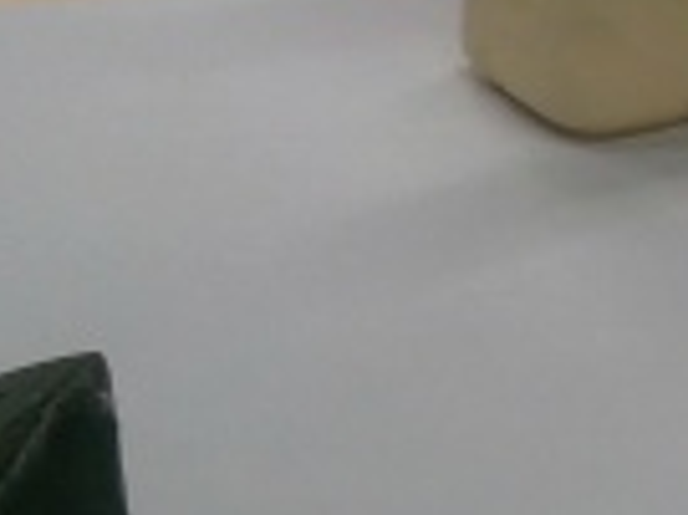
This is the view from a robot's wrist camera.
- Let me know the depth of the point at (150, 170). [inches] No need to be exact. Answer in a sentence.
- The picture puts the point at (150, 170) at a depth of 13 in.
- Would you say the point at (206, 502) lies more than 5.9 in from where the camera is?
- Yes.
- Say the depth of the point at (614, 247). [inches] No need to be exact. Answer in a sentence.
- The camera sees the point at (614, 247) at a depth of 12 in.
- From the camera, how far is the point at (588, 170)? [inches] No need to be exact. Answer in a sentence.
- The point at (588, 170) appears at a camera distance of 14 in.
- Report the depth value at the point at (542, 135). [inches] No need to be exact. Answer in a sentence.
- The estimated depth of the point at (542, 135) from the camera is 14 in.
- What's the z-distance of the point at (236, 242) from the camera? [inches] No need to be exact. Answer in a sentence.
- In camera coordinates, the point at (236, 242) has a depth of 12 in.
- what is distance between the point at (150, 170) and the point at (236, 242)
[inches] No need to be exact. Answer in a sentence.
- In the real scene, the point at (150, 170) and the point at (236, 242) are separated by 2 in, point to point.
